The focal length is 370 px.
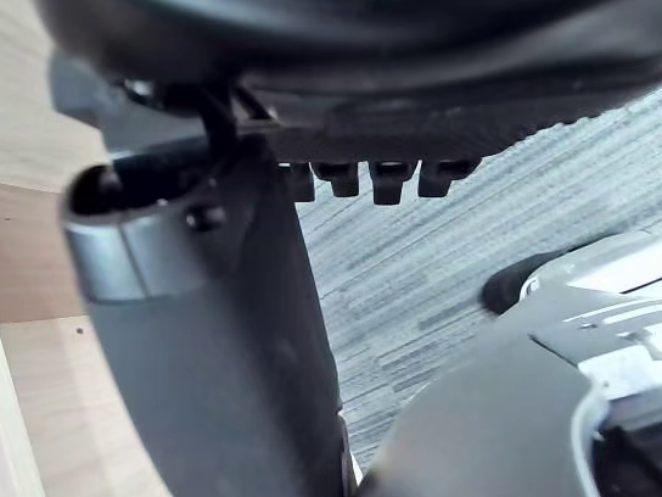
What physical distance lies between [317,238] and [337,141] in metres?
0.606

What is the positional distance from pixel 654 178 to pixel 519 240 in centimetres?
17.9

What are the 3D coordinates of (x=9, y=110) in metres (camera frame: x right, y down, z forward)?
(-0.267, -0.115, 0.301)

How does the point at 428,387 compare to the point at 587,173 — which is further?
the point at 587,173

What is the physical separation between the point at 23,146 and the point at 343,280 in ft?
1.525

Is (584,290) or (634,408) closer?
(634,408)

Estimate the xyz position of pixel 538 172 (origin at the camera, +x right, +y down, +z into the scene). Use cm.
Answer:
(30.2, -11.1, 53.2)

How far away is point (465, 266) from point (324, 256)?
24.2cm

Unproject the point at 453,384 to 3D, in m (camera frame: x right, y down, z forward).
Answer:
(0.036, 0.040, 0.109)

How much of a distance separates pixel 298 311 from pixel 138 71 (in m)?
0.044

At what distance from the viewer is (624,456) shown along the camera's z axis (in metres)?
0.061

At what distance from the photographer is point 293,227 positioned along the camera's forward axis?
0.069 meters

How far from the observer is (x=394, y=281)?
61.5cm

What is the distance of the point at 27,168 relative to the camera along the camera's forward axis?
351 mm

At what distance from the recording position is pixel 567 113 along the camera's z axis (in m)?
0.061

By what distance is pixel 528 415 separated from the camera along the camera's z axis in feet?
0.252

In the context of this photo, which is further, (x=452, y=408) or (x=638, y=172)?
(x=638, y=172)

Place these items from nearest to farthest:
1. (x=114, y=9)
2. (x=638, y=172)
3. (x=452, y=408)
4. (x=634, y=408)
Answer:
(x=114, y=9)
(x=634, y=408)
(x=452, y=408)
(x=638, y=172)

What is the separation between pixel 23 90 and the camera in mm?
297

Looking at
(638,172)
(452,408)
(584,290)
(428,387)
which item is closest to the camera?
(452,408)

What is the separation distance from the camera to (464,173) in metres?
0.114

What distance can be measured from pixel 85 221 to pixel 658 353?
0.116 metres

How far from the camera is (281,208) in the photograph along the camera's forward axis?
0.211 feet
